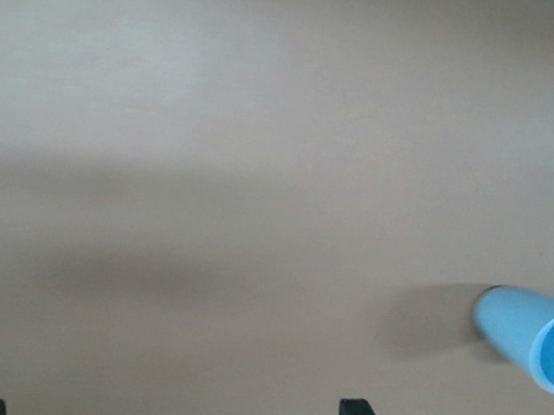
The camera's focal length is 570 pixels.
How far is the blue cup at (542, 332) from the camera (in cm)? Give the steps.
Real size ≈ 7.7 cm
Endpoints: (529, 374), (553, 299)
Apparent size = √((553 − 529)² + (374 − 299)²) = 79 px
Depth = focal length × real size / apparent size = 570 × 7.7 / 79 = 55.6 cm
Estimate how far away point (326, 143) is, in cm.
54.9
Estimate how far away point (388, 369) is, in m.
0.607
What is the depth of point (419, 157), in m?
0.568
